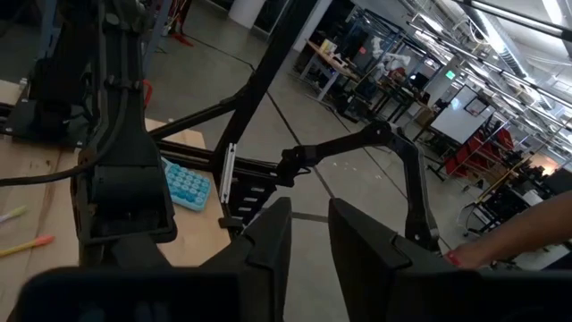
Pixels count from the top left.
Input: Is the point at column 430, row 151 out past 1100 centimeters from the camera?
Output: No
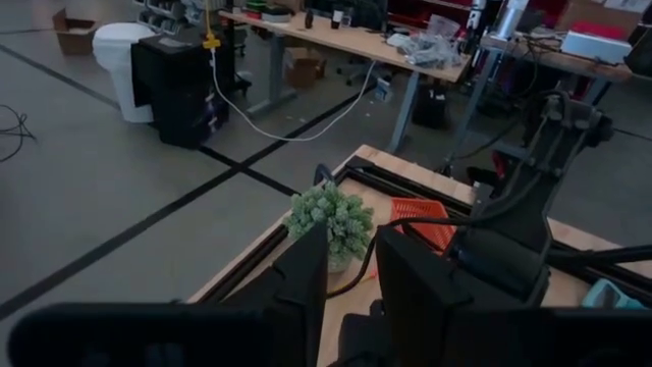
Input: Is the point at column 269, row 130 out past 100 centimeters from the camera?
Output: Yes
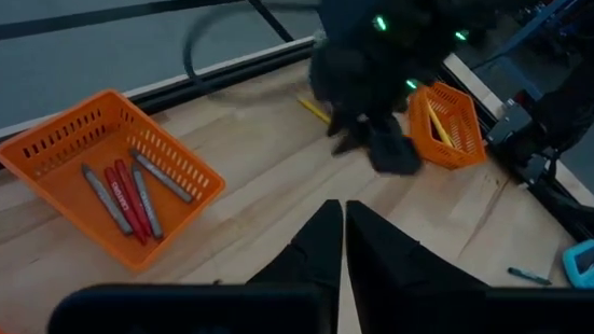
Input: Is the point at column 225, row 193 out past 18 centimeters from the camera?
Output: Yes
